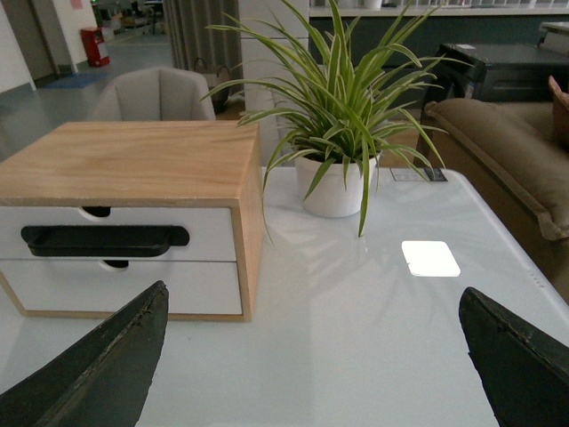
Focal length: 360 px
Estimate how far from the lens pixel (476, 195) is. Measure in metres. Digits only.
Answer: 0.828
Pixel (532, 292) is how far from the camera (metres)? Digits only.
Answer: 0.568
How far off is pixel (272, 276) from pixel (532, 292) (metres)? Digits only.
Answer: 0.425
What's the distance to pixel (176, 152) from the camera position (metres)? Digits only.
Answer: 0.498
